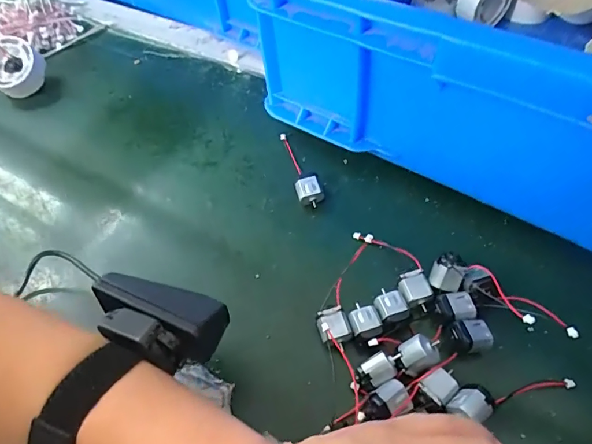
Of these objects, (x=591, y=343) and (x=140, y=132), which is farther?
(x=140, y=132)

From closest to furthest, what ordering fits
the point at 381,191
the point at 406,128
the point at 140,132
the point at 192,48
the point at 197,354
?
the point at 197,354, the point at 406,128, the point at 381,191, the point at 140,132, the point at 192,48

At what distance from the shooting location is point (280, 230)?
34.0cm

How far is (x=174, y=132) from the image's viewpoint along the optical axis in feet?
1.356

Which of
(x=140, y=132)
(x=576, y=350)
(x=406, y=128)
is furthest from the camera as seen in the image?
(x=140, y=132)

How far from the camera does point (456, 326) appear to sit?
0.264 m

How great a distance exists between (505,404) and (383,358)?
2.97 inches

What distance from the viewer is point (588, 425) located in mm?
246

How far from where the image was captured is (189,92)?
1.464ft

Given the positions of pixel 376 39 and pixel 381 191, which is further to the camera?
pixel 381 191

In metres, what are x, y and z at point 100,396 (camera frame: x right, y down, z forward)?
(-0.088, 0.078, 0.196)

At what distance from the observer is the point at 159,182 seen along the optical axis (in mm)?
386

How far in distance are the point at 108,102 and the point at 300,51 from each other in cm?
23.4

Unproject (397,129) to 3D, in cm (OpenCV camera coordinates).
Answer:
(7.3, -6.7, 31.6)

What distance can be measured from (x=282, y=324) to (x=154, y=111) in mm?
262

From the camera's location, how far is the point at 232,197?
36.1cm

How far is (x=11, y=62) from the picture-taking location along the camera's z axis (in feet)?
1.478

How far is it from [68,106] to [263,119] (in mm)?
216

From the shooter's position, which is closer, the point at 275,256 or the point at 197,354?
the point at 197,354

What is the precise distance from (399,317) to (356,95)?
15.9cm

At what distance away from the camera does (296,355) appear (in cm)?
28.3

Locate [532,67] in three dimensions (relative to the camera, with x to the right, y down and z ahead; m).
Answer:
(0.111, -0.073, 0.205)

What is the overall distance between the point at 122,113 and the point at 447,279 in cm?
34.4
